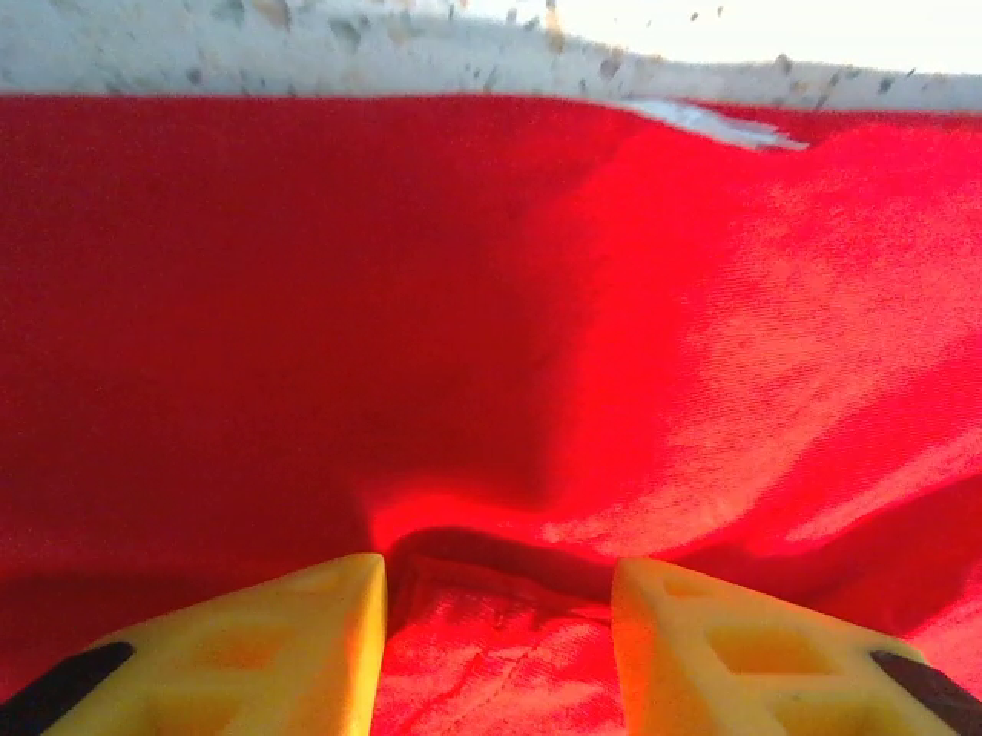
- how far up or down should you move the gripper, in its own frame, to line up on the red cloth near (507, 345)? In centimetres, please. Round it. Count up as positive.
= 3
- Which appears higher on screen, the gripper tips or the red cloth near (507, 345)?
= the red cloth near (507, 345)
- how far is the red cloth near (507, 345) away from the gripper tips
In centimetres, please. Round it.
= 4
